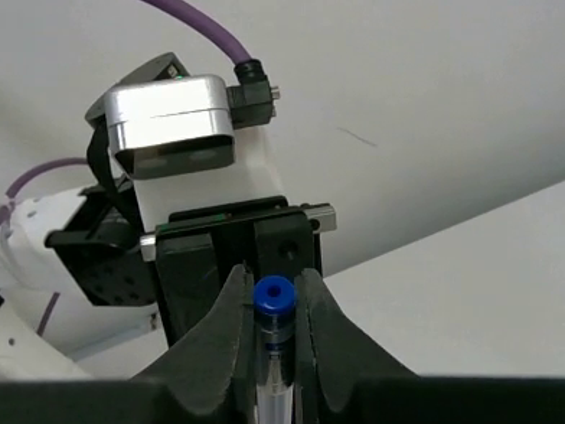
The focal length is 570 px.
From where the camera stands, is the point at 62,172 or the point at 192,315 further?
the point at 62,172

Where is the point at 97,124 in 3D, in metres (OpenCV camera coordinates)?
(-0.092, -0.043, 0.281)

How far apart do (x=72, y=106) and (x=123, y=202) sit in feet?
1.629

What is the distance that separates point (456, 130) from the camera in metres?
0.906

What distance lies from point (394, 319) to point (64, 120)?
527 mm

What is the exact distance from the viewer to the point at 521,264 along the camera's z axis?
2.593ft

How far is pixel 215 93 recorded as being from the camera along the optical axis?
0.637 ft

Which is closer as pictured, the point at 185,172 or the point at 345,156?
the point at 185,172

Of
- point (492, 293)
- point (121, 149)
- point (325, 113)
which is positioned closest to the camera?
point (121, 149)

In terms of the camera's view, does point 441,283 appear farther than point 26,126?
Yes

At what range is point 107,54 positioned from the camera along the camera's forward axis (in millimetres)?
727

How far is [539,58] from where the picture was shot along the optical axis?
862 mm

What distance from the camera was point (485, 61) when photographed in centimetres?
84.7

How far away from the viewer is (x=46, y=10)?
26.96 inches

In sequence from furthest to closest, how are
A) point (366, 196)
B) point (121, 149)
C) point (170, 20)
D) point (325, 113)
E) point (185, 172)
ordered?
point (366, 196), point (325, 113), point (170, 20), point (185, 172), point (121, 149)

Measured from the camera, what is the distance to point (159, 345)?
2.954 ft

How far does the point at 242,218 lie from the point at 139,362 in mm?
726

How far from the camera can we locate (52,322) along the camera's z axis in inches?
37.81

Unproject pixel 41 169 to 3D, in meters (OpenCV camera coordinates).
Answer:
(-0.333, -0.059, 0.781)

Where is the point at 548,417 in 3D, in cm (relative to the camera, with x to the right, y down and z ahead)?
(1.6, 1.2, 3.3)

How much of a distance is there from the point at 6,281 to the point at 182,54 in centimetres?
43.2

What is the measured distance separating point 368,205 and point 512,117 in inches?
10.77

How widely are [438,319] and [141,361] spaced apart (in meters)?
0.452
